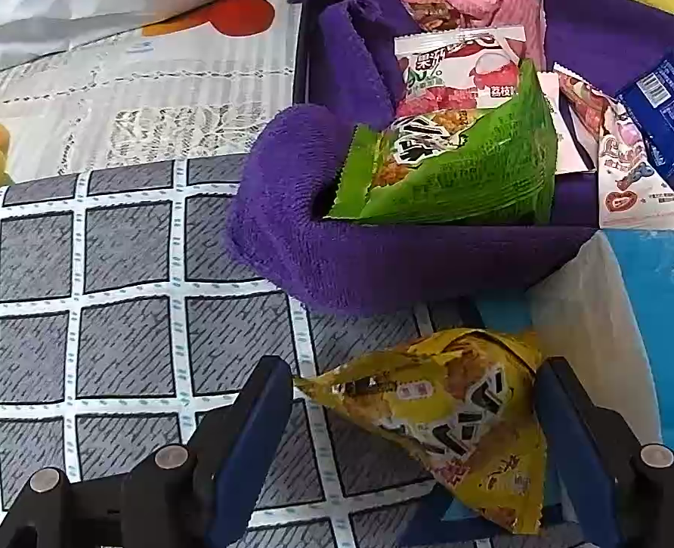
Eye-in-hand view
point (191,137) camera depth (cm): 19.8
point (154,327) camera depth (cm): 15.2
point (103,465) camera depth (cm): 13.1
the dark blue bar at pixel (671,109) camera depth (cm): 18.1
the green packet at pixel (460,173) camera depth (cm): 12.7
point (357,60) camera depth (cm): 18.9
